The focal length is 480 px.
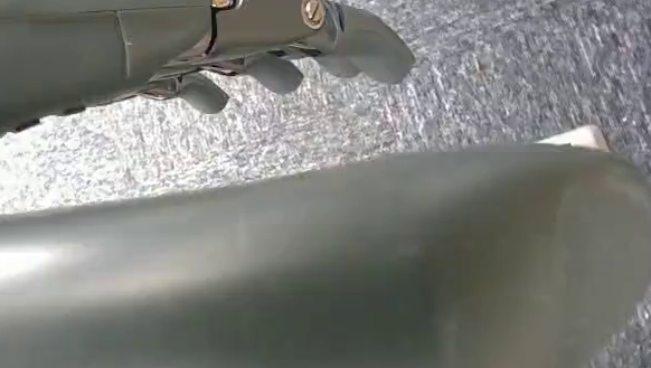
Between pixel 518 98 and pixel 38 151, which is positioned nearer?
pixel 518 98

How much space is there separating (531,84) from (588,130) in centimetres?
7.7

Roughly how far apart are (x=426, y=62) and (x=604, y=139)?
0.683 feet

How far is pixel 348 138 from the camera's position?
0.622m

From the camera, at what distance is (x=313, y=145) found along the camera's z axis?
636 mm

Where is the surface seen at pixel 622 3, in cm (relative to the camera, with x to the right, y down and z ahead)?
(31.1, -19.0, 53.8)

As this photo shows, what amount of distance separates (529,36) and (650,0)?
4.49 inches

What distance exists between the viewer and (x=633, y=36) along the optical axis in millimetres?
534

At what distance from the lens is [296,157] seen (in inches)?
25.30

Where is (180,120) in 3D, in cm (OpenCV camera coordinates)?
(-21.9, -9.6, 70.7)

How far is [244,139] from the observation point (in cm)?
67.0

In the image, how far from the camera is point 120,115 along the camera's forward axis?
74.6cm

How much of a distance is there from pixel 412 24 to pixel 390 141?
14.8cm

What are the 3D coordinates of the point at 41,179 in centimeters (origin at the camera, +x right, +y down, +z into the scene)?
(-50.1, -0.8, 79.7)

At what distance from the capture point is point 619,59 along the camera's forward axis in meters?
0.536

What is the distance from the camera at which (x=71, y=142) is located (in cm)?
77.9

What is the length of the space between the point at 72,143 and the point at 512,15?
27.08 inches

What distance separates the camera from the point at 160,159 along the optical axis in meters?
0.715

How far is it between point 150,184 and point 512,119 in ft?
1.674
